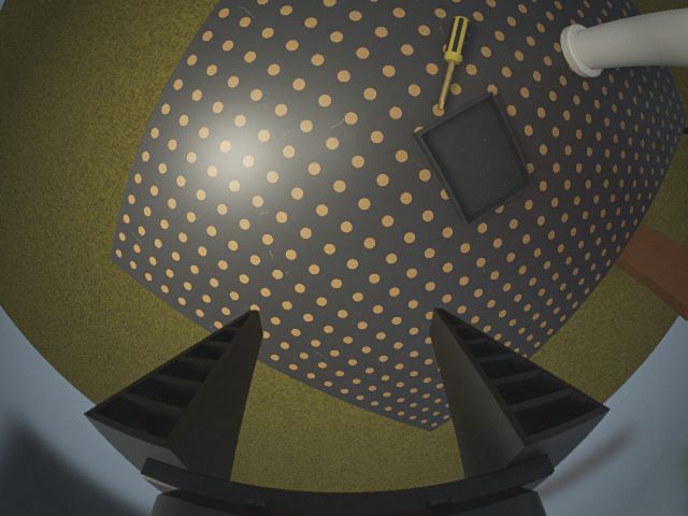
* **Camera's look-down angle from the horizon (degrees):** 65°
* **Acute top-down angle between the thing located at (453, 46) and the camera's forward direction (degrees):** 12°
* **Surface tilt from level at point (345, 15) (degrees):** 0°
